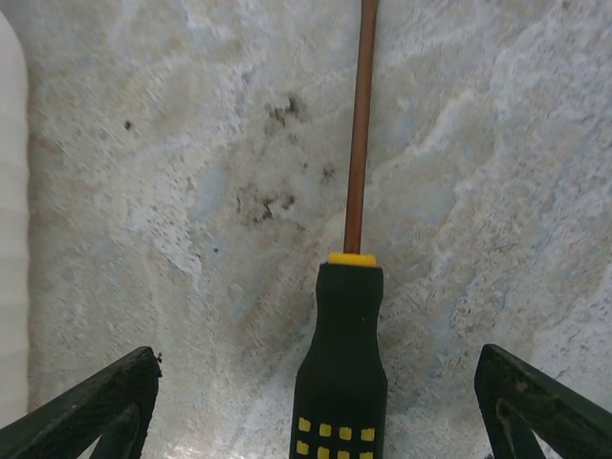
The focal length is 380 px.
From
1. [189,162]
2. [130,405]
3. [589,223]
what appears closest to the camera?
[130,405]

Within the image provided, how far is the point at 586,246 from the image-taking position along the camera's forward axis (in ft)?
0.353

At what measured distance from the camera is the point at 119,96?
135 millimetres

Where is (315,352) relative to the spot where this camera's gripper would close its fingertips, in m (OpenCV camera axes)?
(-0.001, -0.003, 0.003)

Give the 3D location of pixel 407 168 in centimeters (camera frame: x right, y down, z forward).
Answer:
(3.1, -1.9, 11.7)

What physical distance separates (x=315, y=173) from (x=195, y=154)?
4.2 centimetres

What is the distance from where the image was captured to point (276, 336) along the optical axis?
0.120 metres

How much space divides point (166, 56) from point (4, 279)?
0.091 metres

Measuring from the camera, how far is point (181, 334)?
0.125m

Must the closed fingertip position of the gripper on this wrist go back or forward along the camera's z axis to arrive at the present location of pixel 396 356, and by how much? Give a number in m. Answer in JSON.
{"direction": "forward", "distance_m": 0.019}

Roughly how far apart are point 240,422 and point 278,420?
0.042ft

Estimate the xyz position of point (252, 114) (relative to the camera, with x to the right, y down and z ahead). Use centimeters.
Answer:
(-1.9, -3.9, 12.6)

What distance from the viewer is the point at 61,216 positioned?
0.442 ft

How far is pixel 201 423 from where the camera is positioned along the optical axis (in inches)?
4.79

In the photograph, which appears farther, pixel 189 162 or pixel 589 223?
pixel 189 162

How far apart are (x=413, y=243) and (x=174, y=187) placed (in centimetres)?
8.2

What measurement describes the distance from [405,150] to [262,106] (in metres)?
0.050

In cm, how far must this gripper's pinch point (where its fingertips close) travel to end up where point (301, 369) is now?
0.7

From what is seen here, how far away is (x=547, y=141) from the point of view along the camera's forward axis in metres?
0.111

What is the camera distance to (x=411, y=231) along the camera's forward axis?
116 millimetres

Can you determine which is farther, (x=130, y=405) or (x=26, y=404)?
(x=26, y=404)

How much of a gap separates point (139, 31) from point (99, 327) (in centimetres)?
10.7

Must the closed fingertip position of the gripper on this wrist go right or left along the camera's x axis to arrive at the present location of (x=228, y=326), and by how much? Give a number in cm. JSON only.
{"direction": "left", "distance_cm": 2.9}

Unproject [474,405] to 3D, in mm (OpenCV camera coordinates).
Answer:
(49, 52, 109)

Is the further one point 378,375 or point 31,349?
point 31,349

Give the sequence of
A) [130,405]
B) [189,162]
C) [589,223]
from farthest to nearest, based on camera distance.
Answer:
[189,162] > [589,223] > [130,405]

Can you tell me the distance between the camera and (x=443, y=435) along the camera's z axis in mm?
110
